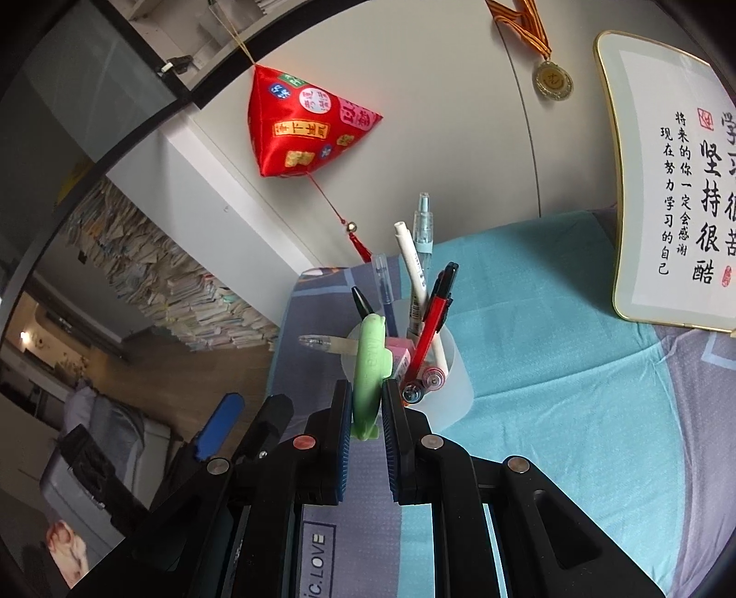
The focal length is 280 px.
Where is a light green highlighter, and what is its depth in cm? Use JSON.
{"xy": [374, 362], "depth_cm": 12.8}
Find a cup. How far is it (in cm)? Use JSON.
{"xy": [443, 405], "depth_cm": 17.2}
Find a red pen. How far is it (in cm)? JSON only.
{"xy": [440, 300], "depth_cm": 14.3}
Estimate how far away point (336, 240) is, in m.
0.621
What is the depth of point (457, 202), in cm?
49.3
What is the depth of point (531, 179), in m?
0.416
